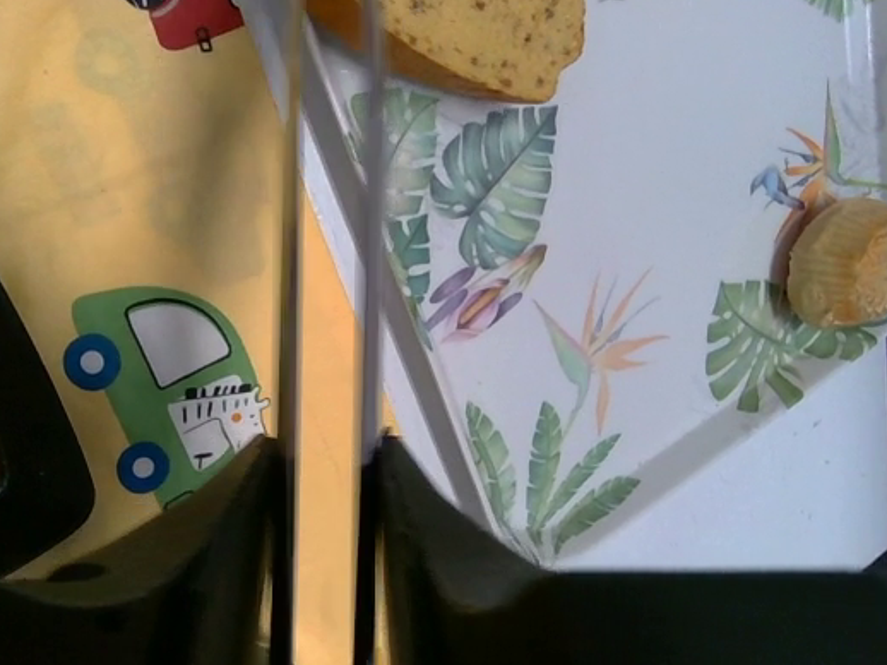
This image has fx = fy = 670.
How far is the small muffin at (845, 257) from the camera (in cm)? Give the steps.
True span ≈ 6.1 cm
Edge pixels: (845, 199), (845, 324)
Apparent span = 324 - 199 = 125 px
Depth = focal length × true span / apparent span = 670 × 6.1 / 125 = 32.7 cm
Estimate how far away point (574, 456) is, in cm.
32.0
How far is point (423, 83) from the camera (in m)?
0.244
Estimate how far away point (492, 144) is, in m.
0.261
